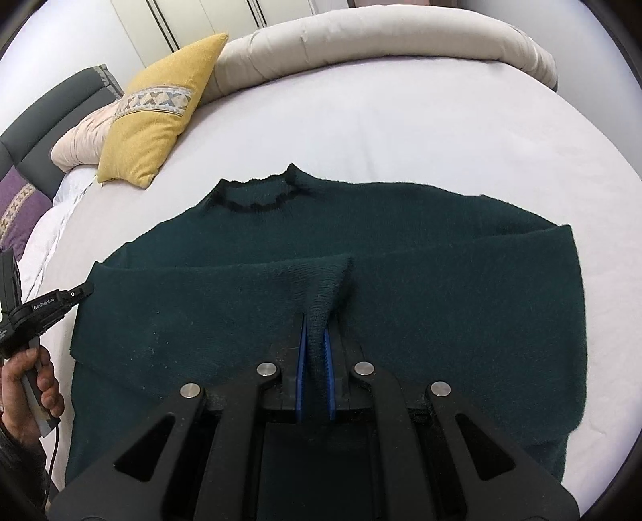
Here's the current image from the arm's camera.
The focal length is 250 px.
Depth to the spot at pixel (221, 436), please. -> 2 inches
Estimate the true distance between the spot at pixel (221, 436) and the spot at pixel (180, 318). -> 5 inches
Can you tell how far the spot at pixel (180, 318) is from the camera? -> 6 inches
Which is the far one, the spot at pixel (453, 272) or the spot at pixel (149, 343)? -> the spot at pixel (149, 343)
Tell me the distance from the camera to the spot at pixel (377, 346). -> 4 inches
Quick one: depth of the spot at pixel (220, 212)? -> 9 inches
